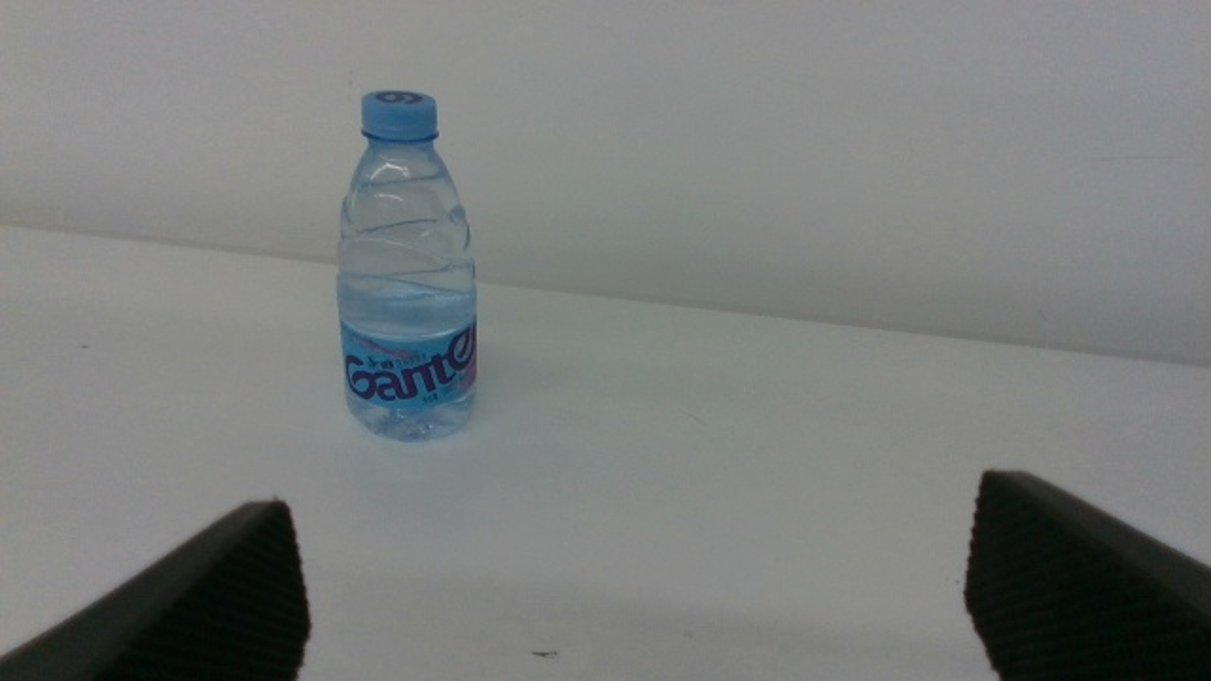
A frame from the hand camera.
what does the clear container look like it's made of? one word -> Plastic
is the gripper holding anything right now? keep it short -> No, it's empty
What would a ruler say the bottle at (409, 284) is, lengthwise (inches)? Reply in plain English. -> The estimate for the length of the bottle at (409, 284) is 6.4 in.
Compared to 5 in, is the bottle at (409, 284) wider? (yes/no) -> no
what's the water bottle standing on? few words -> a plain white surface
